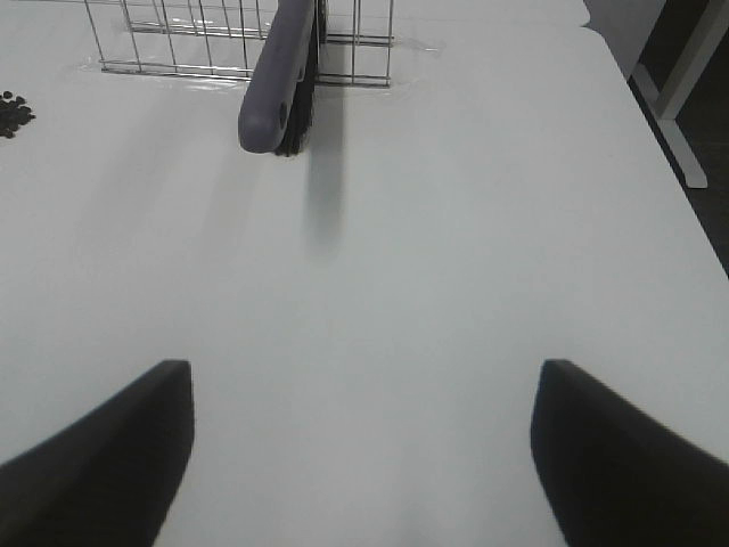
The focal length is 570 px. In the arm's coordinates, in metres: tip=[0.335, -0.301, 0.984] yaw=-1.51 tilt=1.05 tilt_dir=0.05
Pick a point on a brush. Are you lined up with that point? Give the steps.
Brush: at (278, 80)
Where the gripper would land if it went straight down: below the image
Offset right in the image ≈ -0.047 m
Offset up in the image ≈ 0.259 m
Image right, in the arm's axes = (cos(yaw), sin(yaw)) = (cos(-1.51), sin(-1.51)) = (0.061, -0.998)
Image up, in the arm's axes = (-sin(yaw), cos(yaw)) = (0.998, 0.061)
Move = offset right * image right + offset up * image up = -0.047 * (0.061, -0.998) + 0.259 * (0.998, 0.061) = (0.256, 0.063) m
Target = tip + move = (0.335, -0.301) + (0.256, 0.063) = (0.591, -0.238) m
Length of the move = sqrt(0.256^2 + 0.063^2) = 0.264 m
Lined up (within 0.02 m)? 0.264 >= 0.02, so no
